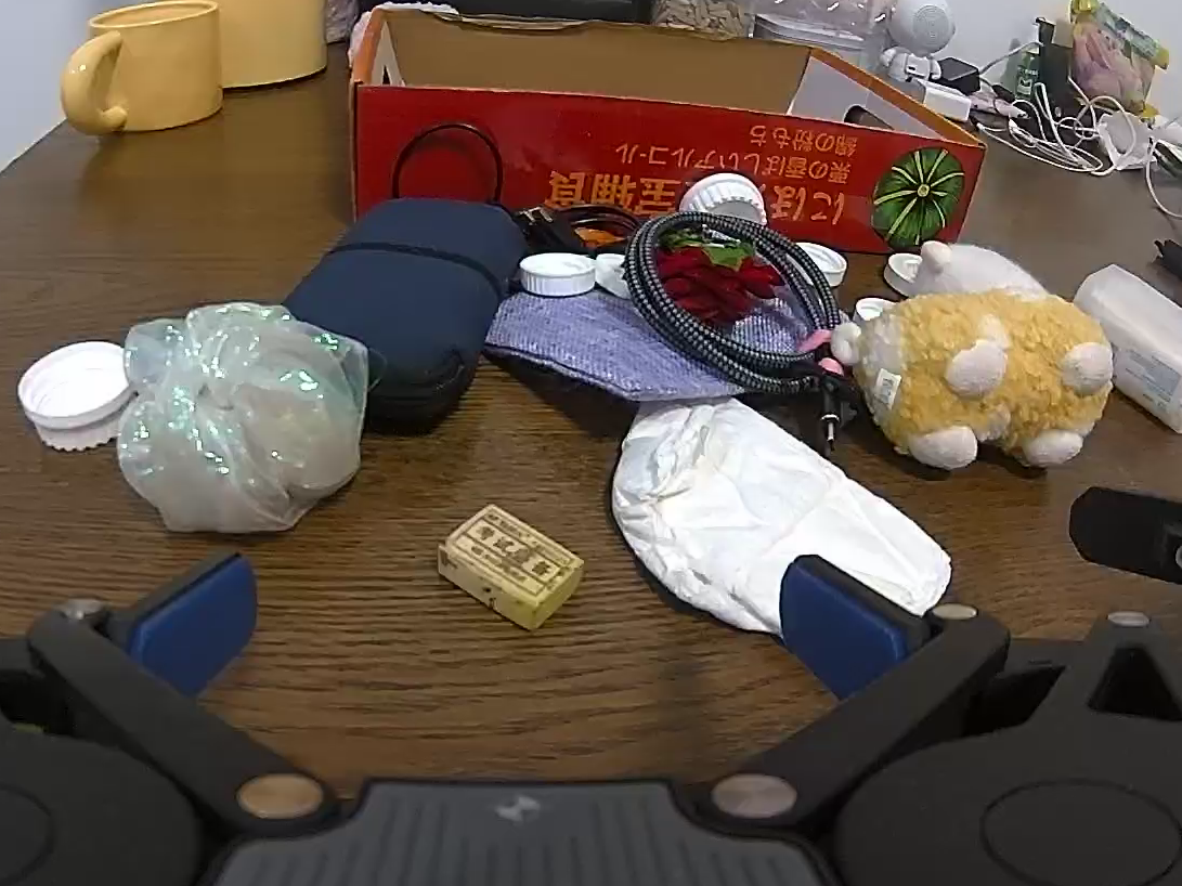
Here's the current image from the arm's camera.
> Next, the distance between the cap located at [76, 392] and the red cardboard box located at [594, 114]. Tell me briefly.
Looks like 24.3 cm.
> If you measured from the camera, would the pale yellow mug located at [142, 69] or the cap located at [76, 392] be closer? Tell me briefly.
The cap is nearer the lens.
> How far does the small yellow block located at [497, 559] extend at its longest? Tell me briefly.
Looks like 3.3 cm.
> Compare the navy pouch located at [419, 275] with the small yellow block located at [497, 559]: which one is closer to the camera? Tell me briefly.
Going with the small yellow block.
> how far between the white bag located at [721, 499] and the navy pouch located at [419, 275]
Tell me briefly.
12.5 cm or so.
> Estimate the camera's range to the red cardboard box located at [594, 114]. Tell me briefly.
Approximately 34.6 cm.
